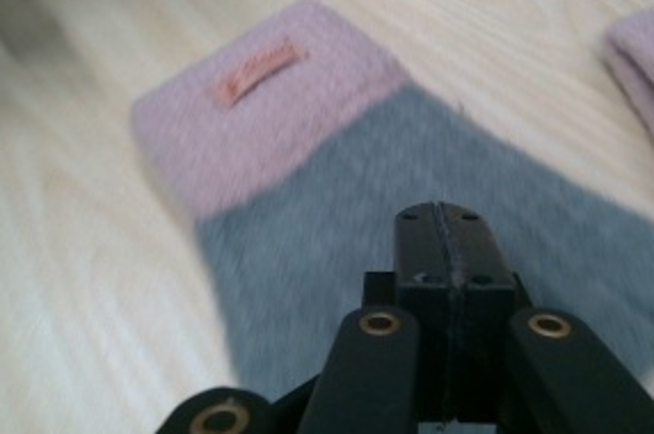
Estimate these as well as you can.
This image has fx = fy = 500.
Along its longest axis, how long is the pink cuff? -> 8.4cm.
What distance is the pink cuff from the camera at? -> 16.2cm.
